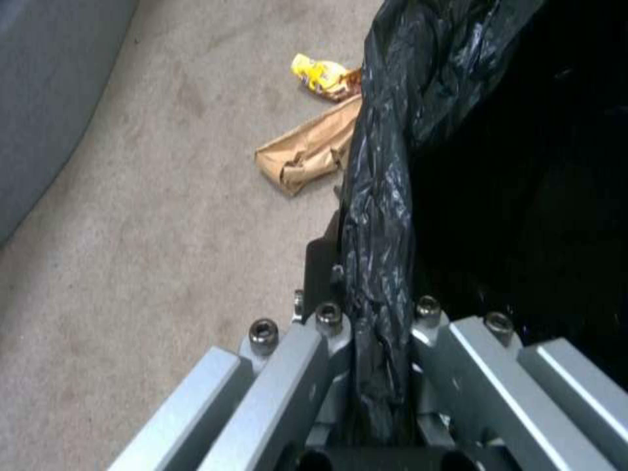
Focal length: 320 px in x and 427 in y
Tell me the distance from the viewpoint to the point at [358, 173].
119 millimeters
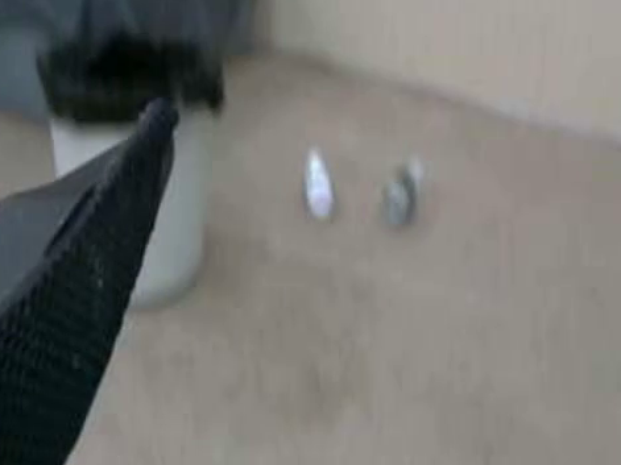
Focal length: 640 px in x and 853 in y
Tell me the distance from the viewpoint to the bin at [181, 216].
998 millimeters
